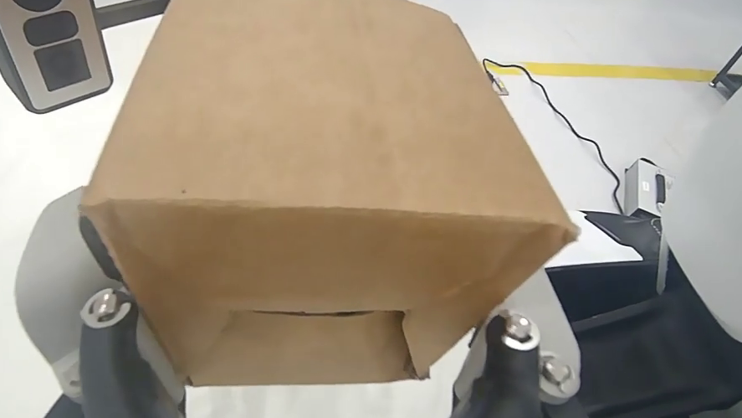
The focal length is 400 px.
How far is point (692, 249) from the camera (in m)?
0.34
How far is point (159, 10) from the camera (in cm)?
17.7
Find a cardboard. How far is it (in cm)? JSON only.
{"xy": [313, 193], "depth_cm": 6.5}
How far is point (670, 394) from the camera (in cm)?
53.2
